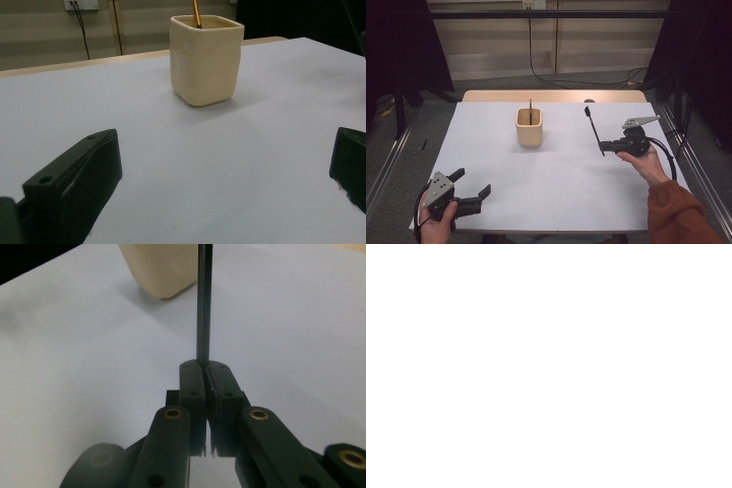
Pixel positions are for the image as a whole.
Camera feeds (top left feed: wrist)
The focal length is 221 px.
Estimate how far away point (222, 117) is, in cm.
30.5
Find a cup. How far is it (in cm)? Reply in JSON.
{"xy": [206, 57], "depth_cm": 27.2}
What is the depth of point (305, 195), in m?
0.207
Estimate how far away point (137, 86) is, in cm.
36.1
